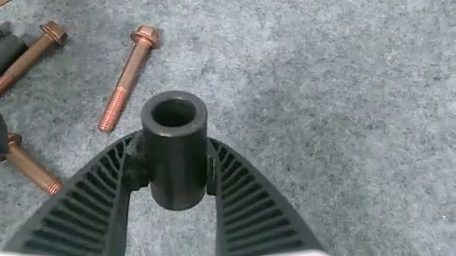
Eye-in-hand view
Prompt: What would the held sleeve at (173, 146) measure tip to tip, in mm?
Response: 41 mm end to end.

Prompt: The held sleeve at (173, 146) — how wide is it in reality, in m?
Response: About 0.019 m, judging by the image.

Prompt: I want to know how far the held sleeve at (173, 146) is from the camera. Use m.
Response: Roughly 0.108 m from the viewpoint.

